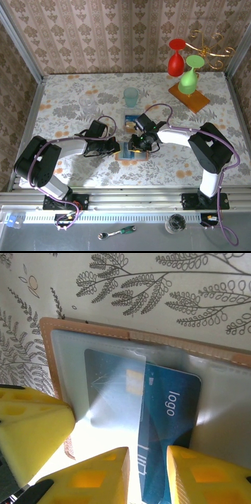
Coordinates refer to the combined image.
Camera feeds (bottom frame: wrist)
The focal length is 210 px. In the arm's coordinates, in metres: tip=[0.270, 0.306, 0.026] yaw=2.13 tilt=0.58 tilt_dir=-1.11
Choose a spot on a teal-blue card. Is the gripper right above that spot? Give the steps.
Teal-blue card: at (170, 407)
Going straight down, the gripper lands at: (156, 448)
Error right in the picture ≈ 0.007 m
Error up in the picture ≈ 0.024 m
Picture right, in the arm's axes = (cos(yaw), sin(yaw)) = (cos(2.13), sin(2.13)) = (-0.531, 0.848)
Picture up, in the arm's axes = (-sin(yaw), cos(yaw)) = (-0.848, -0.531)
Move = error right * picture right + error up * picture up = 0.007 * (-0.531, 0.848) + 0.024 * (-0.848, -0.531) = (-0.024, -0.007) m
Goal = tip + move = (0.270, 0.306) + (-0.024, -0.007) = (0.246, 0.299) m
Distance to move = sqrt((-0.024)^2 + (-0.007)^2) = 0.025 m
Lined up (within 0.02 m)? 0.025 >= 0.02, so no
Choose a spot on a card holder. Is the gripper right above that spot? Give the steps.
Card holder: at (239, 399)
Going straight down, the gripper lands at: (156, 448)
Error right in the picture ≈ 0.032 m
Error up in the picture ≈ 0.033 m
Picture right, in the arm's axes = (cos(yaw), sin(yaw)) = (cos(2.13), sin(2.13)) = (-0.531, 0.848)
Picture up, in the arm's axes = (-sin(yaw), cos(yaw)) = (-0.848, -0.531)
Move = error right * picture right + error up * picture up = 0.032 * (-0.531, 0.848) + 0.033 * (-0.848, -0.531) = (-0.045, 0.010) m
Goal = tip + move = (0.270, 0.306) + (-0.045, 0.010) = (0.225, 0.316) m
Distance to move = sqrt((-0.045)^2 + 0.010^2) = 0.046 m
Lined up (within 0.02 m)? 0.046 >= 0.02, so no
